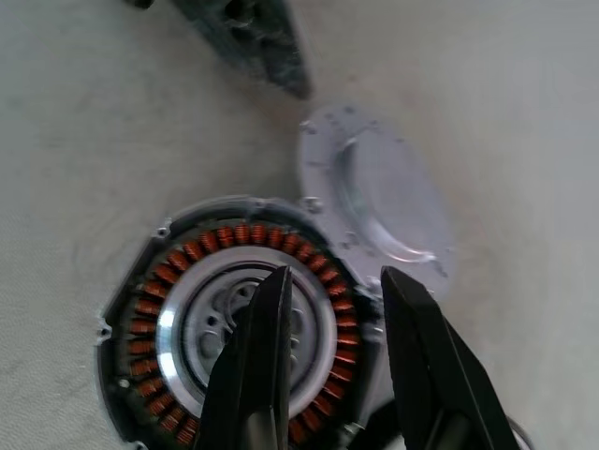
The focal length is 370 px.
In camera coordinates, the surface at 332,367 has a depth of 123 mm.
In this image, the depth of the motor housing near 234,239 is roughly 114 mm.
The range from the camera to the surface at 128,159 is 158 mm.
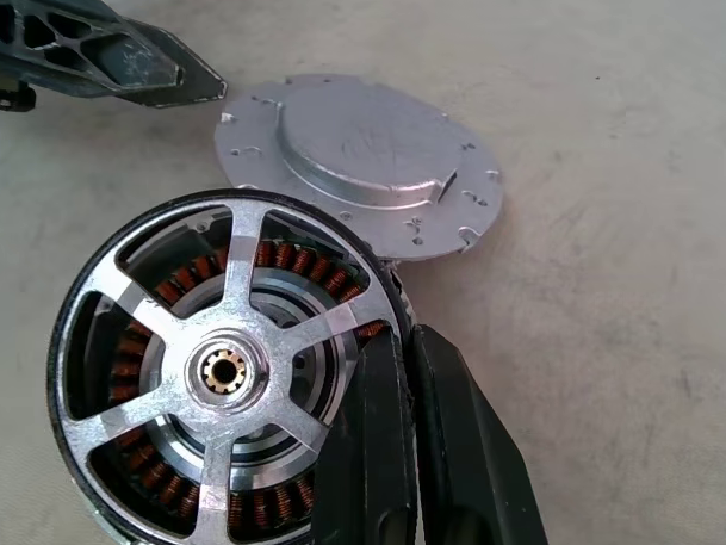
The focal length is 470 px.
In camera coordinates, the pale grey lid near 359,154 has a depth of 143 mm.
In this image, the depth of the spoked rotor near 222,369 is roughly 94 mm.
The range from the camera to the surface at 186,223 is 101 mm.
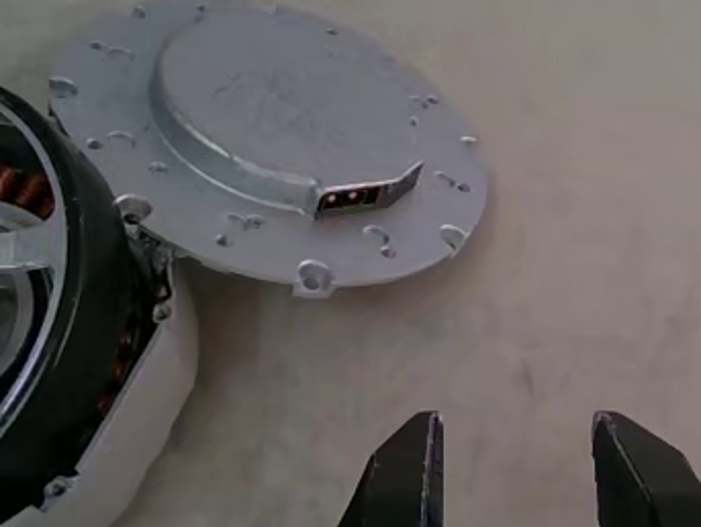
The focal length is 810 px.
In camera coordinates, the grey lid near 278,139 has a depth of 160 mm.
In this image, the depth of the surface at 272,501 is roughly 152 mm.
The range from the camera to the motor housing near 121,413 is 132 mm.
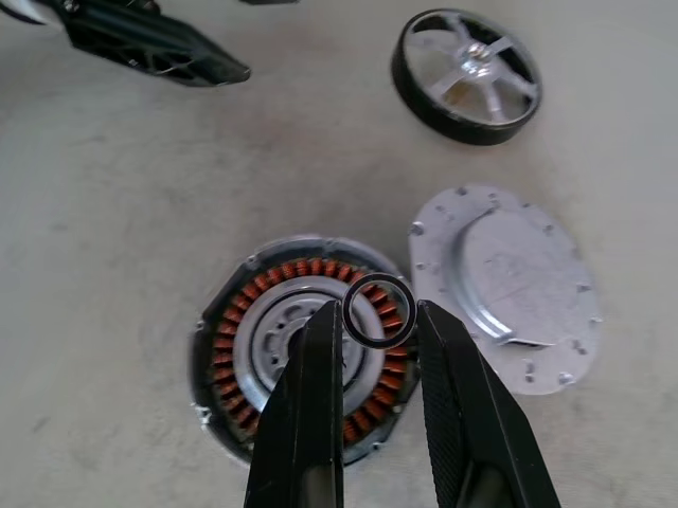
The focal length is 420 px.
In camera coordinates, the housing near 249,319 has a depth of 169 mm.
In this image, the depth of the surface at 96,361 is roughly 185 mm.
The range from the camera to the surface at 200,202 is 219 mm.
